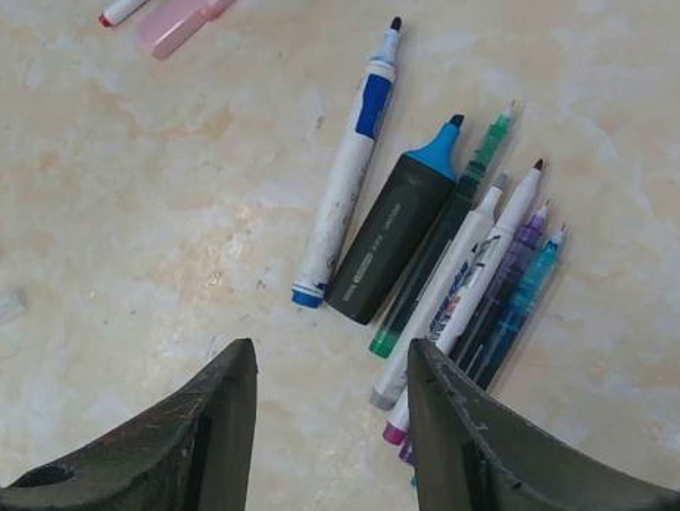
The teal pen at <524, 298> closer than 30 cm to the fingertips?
Yes
